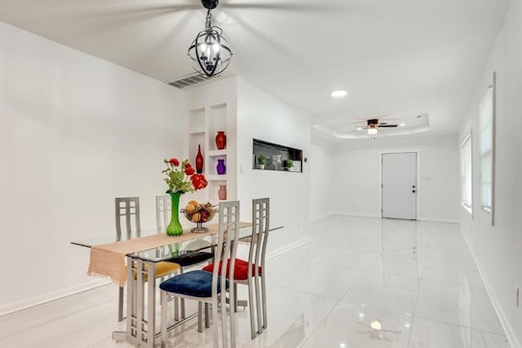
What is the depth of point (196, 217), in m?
2.488
